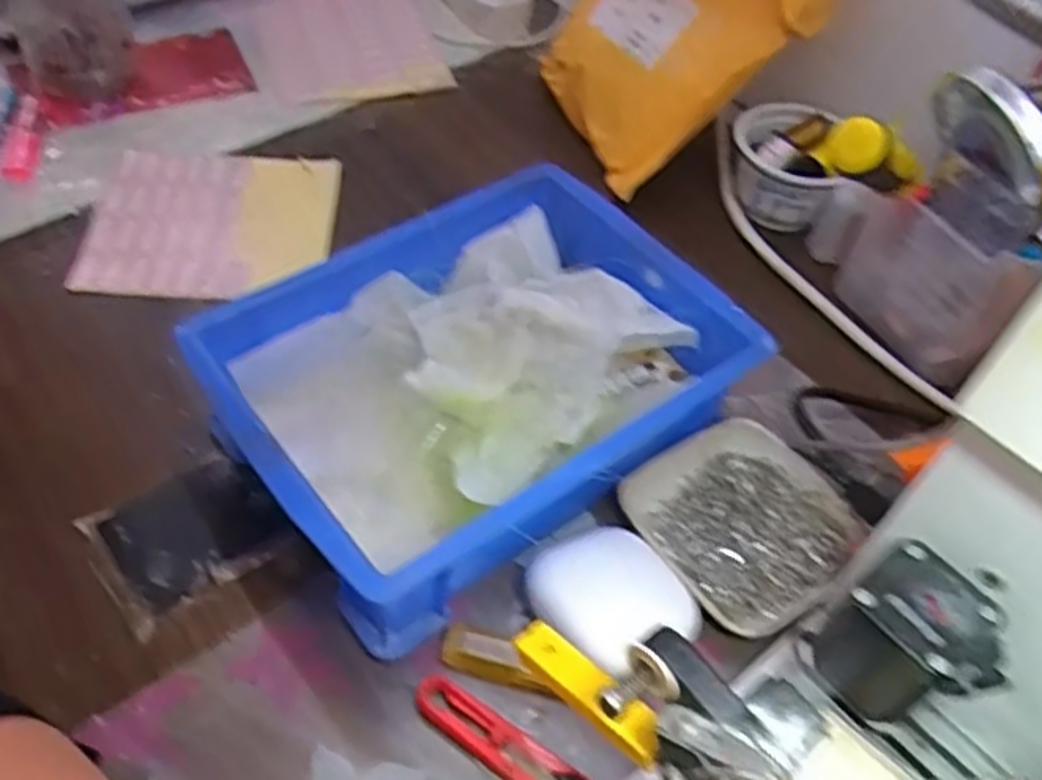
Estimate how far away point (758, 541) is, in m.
0.441
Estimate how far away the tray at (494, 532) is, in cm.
46.9
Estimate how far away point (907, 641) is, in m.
0.316
